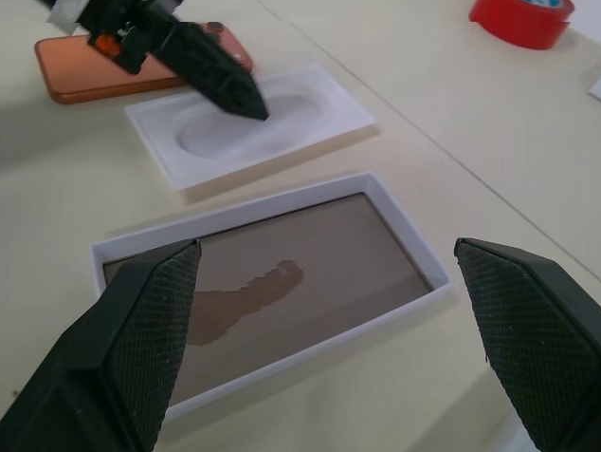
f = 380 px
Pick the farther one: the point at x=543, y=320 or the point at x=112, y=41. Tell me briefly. I think the point at x=112, y=41.
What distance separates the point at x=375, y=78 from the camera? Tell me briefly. It's roughly 36.6 centimeters from the lens.
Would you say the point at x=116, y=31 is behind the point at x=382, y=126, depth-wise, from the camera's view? No
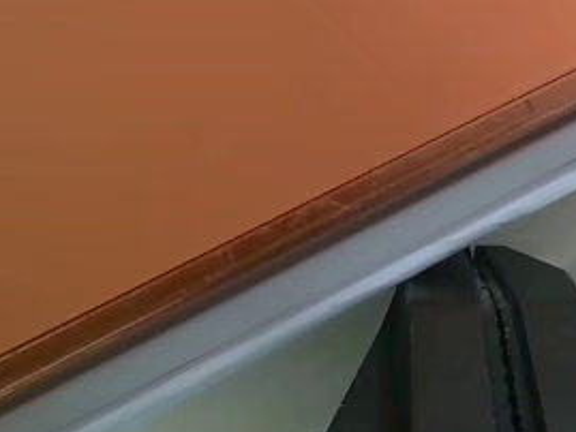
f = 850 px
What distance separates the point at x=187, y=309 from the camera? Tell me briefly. It's roughly 8.4 centimeters from the lens.
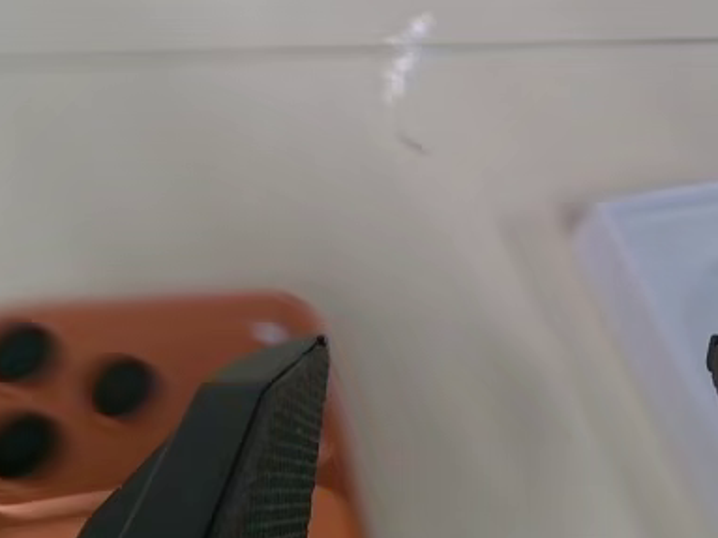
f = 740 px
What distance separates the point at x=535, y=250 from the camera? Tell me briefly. It's roughly 19.0 centimeters from the lens.
